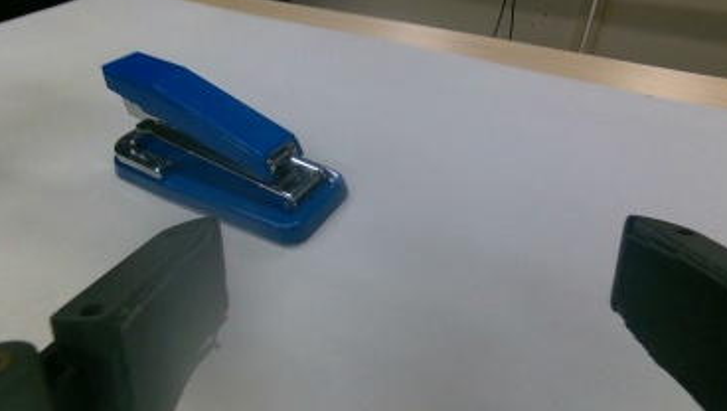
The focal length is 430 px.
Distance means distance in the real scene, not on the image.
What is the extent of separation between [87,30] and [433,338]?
0.454 m

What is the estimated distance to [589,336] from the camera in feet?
0.511

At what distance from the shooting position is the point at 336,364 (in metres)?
0.156

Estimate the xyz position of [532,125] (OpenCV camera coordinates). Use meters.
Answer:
(0.105, -0.050, 0.261)

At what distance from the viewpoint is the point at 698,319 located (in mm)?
70

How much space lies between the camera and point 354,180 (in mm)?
232

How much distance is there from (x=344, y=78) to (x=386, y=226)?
0.523ft

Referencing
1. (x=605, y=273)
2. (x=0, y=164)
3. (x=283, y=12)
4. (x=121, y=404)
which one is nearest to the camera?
(x=121, y=404)

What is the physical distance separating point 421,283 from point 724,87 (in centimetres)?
32.3

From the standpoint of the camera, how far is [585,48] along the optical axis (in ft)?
4.213

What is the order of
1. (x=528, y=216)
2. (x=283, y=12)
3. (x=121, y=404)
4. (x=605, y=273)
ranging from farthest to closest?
(x=283, y=12) → (x=528, y=216) → (x=605, y=273) → (x=121, y=404)

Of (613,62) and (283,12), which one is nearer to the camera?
(613,62)

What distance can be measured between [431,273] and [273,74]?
223mm

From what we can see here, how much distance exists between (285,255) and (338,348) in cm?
5.3

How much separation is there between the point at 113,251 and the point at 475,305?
16.5 centimetres

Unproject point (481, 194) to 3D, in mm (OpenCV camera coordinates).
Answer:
(60, -6, 218)

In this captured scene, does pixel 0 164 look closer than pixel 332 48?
Yes

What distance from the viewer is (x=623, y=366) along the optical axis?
0.147 meters

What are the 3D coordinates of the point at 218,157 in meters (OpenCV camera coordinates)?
(-0.071, -0.024, 0.215)

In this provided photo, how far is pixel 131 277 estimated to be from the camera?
0.225ft

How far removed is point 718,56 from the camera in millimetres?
1130

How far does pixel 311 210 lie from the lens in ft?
0.660

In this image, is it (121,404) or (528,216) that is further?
(528,216)
